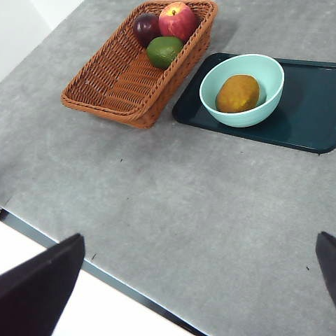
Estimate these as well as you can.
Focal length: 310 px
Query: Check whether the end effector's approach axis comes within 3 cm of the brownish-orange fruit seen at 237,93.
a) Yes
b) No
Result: b)
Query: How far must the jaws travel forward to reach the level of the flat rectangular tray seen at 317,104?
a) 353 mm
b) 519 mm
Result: a)
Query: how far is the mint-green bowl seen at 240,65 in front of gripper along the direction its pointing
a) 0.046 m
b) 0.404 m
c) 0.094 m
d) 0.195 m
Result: b)
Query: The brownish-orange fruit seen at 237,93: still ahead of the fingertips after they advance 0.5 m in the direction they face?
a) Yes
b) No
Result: b)
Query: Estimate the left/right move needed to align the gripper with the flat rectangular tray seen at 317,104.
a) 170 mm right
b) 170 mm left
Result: a)
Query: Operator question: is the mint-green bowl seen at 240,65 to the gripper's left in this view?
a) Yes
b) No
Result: b)
